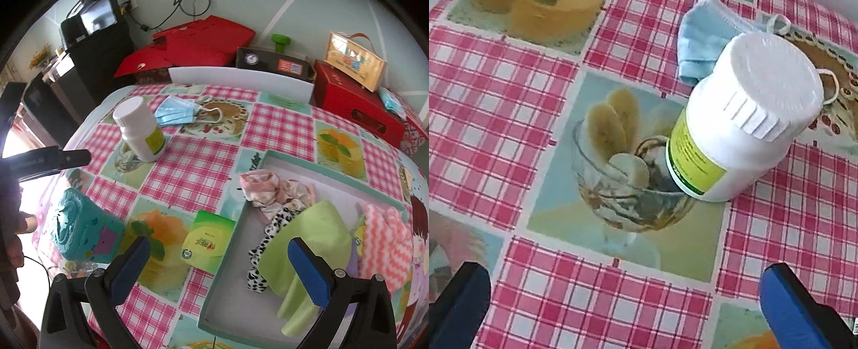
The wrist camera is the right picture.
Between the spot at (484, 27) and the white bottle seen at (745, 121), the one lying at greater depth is the spot at (484, 27).
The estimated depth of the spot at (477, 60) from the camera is 23.5 cm.
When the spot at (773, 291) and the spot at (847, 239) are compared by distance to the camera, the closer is the spot at (773, 291).
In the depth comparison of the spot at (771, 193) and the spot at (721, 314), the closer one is the spot at (721, 314).
